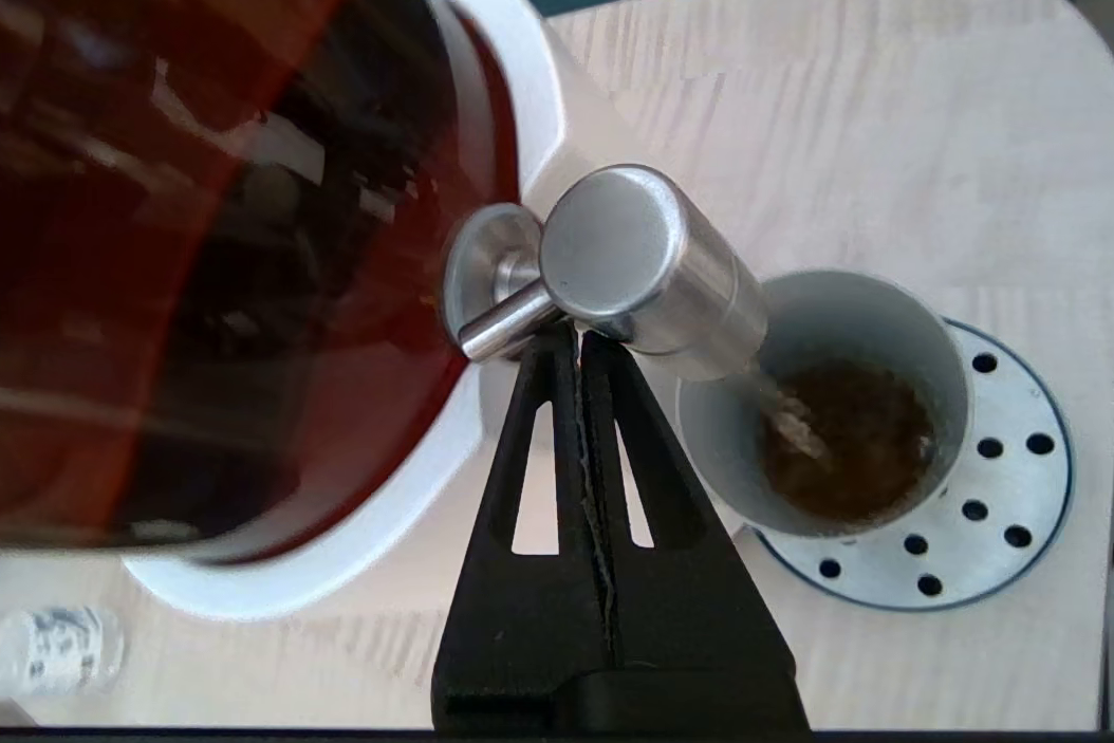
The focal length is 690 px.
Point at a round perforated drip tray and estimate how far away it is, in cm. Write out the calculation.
Location: (931, 562)
Endpoints: (851, 600), (1042, 385)
Apparent span = sqrt((1042 - 851)^2 + (600 - 385)^2) = 288 px
Physical span ≈ 10.4 cm
Distance from the camera = focal length * physical span / apparent span = 690 * 10.4 / 288 = 24.9 cm
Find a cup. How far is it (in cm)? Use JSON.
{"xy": [847, 316], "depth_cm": 21.1}
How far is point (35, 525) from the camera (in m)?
0.136
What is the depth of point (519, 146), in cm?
16.3
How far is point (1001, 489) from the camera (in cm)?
24.7
